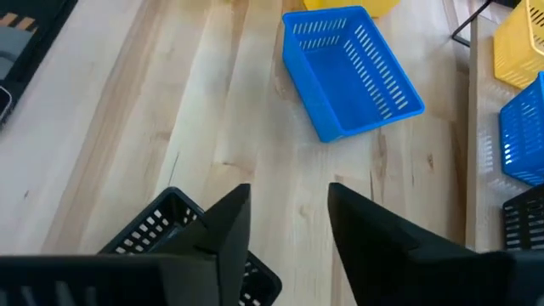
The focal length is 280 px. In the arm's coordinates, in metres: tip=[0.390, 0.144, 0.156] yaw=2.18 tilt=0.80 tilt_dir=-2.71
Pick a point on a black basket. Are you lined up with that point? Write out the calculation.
Black basket: at (172, 211)
Spot straight below the gripper: (250, 244)
Error right in the image ≈ -0.067 m
Error up in the image ≈ 0.021 m
Image right, in the arm's axes = (cos(yaw), sin(yaw)) = (cos(2.18), sin(2.18)) = (-0.572, 0.820)
Image up, in the arm's axes = (-sin(yaw), cos(yaw)) = (-0.820, -0.572)
Move = error right · image right + error up · image up = -0.067 · (-0.572, 0.820) + 0.021 · (-0.820, -0.572) = (0.021, -0.067) m
New position = tip + move = (0.390, 0.144) + (0.021, -0.067) = (0.411, 0.077) m
Length of the move = √(0.021² + (-0.067)²) = 0.070 m
Lined up (within 0.02 m)? 0.070 ≥ 0.02, so no
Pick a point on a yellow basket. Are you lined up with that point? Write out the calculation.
Yellow basket: at (518, 39)
Spot straight below the gripper: (250, 244)
Error right in the image ≈ 0.311 m
Error up in the image ≈ 0.234 m
Image right, in the arm's axes = (cos(yaw), sin(yaw)) = (cos(2.18), sin(2.18)) = (-0.572, 0.820)
Image up, in the arm's axes = (-sin(yaw), cos(yaw)) = (-0.820, -0.572)
Move = error right · image right + error up · image up = 0.311 · (-0.572, 0.820) + 0.234 · (-0.820, -0.572) = (-0.370, 0.121) m
New position = tip + move = (0.390, 0.144) + (-0.370, 0.121) = (0.020, 0.265) m
Length of the move = √((-0.370)² + 0.121²) = 0.389 m
Lined up (within 0.02 m)? 0.389 ≥ 0.02, so no
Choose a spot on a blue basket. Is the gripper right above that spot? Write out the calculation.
Blue basket: at (359, 96)
Spot straight below the gripper: (250, 244)
Error right in the image ≈ 0.131 m
Error up in the image ≈ 0.178 m
Image right, in the arm's axes = (cos(yaw), sin(yaw)) = (cos(2.18), sin(2.18)) = (-0.572, 0.820)
Image up, in the arm's axes = (-sin(yaw), cos(yaw)) = (-0.820, -0.572)
Move = error right · image right + error up · image up = 0.131 · (-0.572, 0.820) + 0.178 · (-0.820, -0.572) = (-0.221, 0.006) m
New position = tip + move = (0.390, 0.144) + (-0.221, 0.006) = (0.169, 0.150) m
Length of the move = √((-0.221)² + 0.006²) = 0.221 m
Lined up (within 0.02 m)? 0.221 ≥ 0.02, so no
